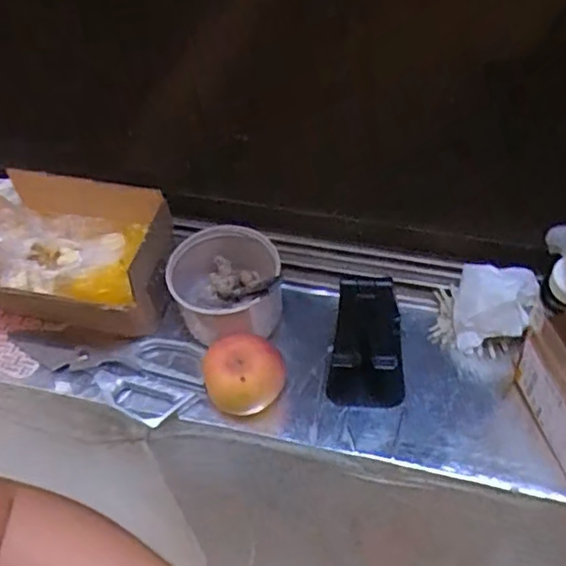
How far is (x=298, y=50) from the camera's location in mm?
515

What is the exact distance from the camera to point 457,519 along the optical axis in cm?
61.6

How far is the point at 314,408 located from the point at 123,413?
184 mm

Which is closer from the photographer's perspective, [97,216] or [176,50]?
[176,50]

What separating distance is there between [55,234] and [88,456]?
24.4 cm

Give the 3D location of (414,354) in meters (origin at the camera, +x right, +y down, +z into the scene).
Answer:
(0.131, 0.071, 0.626)

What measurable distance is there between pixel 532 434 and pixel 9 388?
0.517 meters

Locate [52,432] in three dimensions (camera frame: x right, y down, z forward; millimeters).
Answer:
(-249, 163, 701)

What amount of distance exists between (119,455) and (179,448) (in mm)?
90

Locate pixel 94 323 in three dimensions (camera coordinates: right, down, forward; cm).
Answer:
(-19.4, 4.2, 67.2)

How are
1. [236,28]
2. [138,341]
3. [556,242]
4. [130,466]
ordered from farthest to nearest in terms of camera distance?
[130,466]
[138,341]
[556,242]
[236,28]

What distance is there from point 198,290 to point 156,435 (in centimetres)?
15.2

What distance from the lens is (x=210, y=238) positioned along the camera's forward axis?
650 millimetres

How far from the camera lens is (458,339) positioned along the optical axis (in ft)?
2.042

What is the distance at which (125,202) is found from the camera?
0.656 m

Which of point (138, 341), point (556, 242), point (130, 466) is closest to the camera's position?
point (556, 242)

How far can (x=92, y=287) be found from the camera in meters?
0.629

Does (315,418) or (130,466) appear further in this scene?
(130,466)

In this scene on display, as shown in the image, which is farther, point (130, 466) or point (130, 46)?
point (130, 466)

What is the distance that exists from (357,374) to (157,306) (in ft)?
0.721

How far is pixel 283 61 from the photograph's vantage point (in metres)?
0.525

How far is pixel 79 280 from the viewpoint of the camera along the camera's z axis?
2.132 ft

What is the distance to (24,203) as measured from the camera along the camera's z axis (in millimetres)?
711
